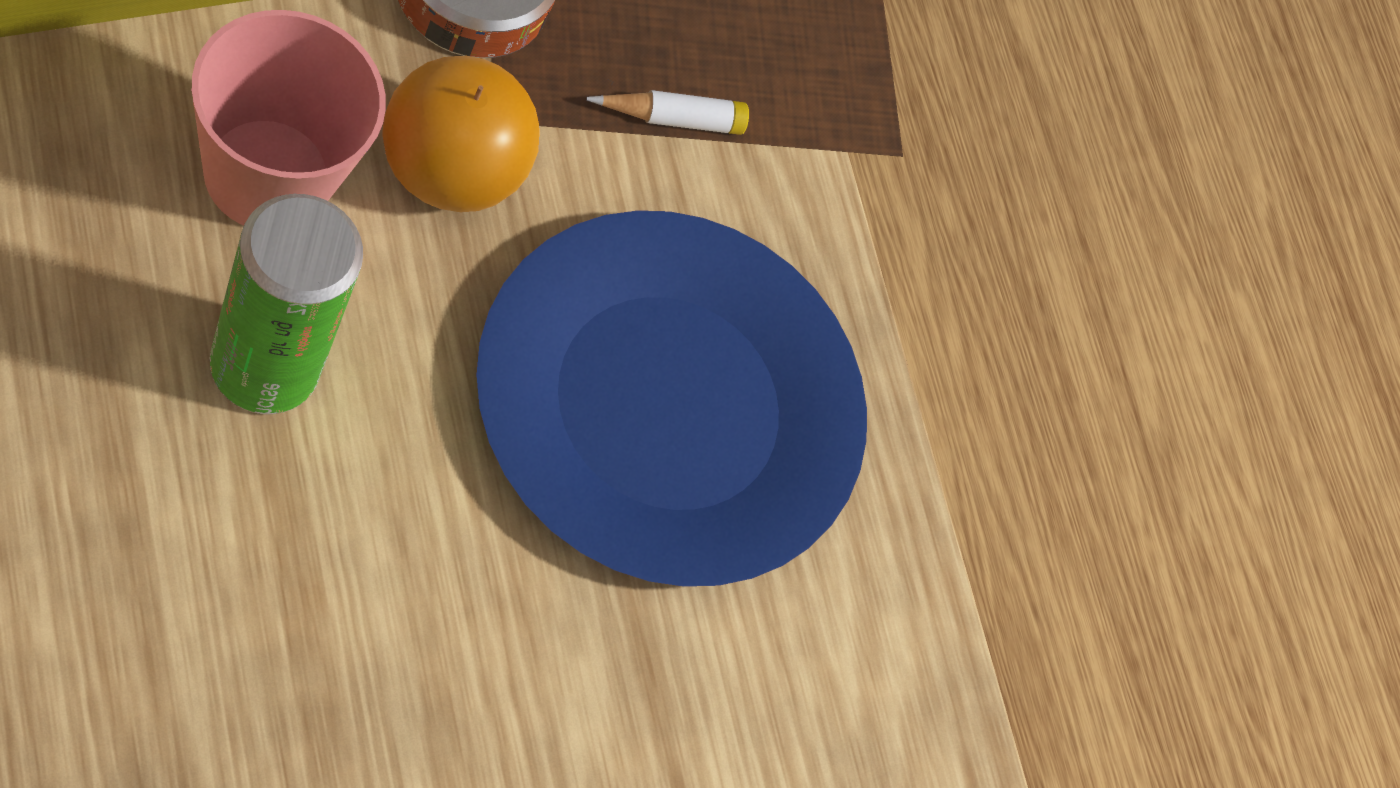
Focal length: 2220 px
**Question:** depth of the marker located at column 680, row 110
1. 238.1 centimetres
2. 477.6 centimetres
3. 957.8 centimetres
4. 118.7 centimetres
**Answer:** 4

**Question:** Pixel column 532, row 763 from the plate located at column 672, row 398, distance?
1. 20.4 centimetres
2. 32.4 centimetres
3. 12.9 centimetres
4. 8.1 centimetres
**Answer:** 1

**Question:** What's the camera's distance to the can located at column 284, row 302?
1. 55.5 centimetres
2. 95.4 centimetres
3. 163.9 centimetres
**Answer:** 2

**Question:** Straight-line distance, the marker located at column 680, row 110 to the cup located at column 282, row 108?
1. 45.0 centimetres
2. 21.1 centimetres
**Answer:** 2

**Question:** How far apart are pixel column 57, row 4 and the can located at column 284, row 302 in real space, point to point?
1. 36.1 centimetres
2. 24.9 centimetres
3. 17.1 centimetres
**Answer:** 2

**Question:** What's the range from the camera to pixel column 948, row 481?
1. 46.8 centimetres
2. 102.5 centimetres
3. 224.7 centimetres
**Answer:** 3

